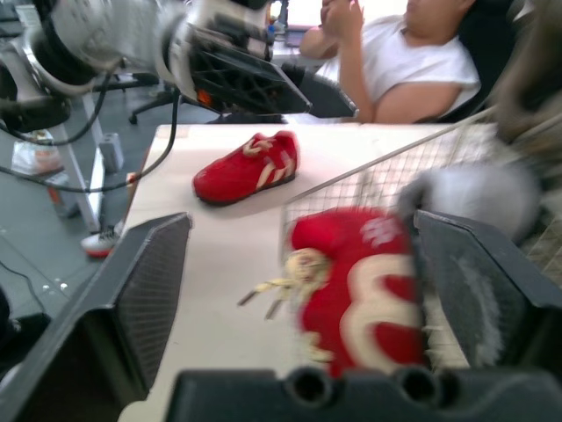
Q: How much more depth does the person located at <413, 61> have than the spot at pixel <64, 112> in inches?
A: 20.2 in
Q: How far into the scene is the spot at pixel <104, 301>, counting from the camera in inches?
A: 2.3 in
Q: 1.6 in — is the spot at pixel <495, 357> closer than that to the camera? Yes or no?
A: No
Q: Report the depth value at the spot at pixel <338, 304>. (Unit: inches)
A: 6.9 in
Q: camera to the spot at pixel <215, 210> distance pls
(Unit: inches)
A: 18.1 in
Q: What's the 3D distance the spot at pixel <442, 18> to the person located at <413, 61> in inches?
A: 4.4 in
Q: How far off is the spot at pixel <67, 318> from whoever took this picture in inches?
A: 2.3 in
